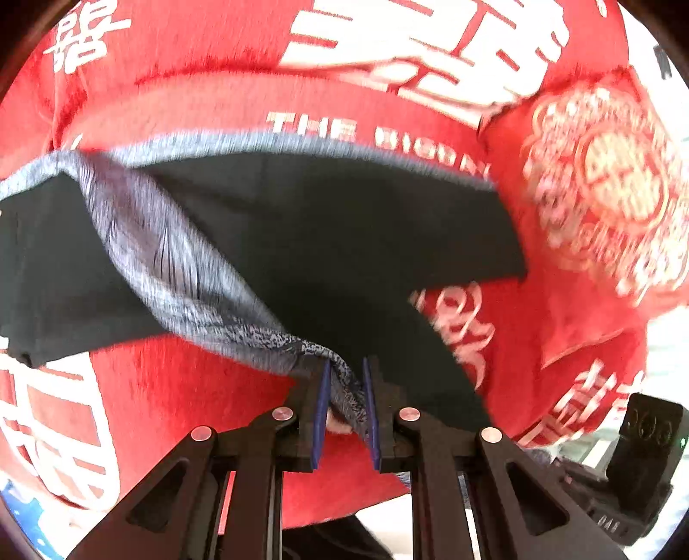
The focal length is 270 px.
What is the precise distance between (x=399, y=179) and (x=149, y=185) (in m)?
0.219

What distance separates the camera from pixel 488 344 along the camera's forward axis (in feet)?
0.777

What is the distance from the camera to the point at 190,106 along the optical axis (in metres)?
0.185

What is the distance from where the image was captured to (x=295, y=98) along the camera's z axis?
22.2 cm

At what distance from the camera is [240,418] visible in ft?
0.501

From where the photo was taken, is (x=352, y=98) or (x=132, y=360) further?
(x=352, y=98)

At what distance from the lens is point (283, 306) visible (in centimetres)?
16.1

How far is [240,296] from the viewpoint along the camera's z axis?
0.149m

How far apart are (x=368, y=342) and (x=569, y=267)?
11.31 inches

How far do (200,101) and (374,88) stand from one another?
211 millimetres

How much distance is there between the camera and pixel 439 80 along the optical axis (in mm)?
263

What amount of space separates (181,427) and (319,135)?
268mm

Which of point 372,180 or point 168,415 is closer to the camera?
point 168,415

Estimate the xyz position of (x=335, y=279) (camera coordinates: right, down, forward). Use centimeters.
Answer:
(-0.8, -0.9, 17.5)

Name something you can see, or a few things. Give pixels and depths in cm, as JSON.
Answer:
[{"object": "mottled grey waistband", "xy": [172, 267], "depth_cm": 13.3}, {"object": "red bedcover", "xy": [193, 392], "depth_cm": 14.6}]

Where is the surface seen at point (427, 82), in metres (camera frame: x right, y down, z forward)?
(0.111, -0.288, 0.268)

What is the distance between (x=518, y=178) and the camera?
300mm
